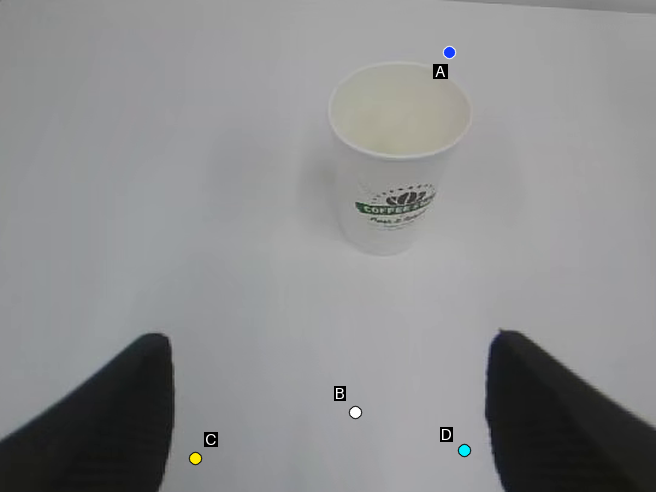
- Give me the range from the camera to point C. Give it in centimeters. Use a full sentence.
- From the viewpoint of this photo, point C is 34.5 cm away.
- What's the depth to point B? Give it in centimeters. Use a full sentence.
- Point B is at a depth of 36.3 cm.
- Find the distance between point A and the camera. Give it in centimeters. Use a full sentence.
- The distance from the camera to point A is 57.6 cm.
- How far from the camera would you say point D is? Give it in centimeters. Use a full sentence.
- Point D has a depth from the camera of 35.3 cm.
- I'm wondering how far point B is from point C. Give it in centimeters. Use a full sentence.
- Measured in 3D, the distance from point C to point B is 9.6 cm.
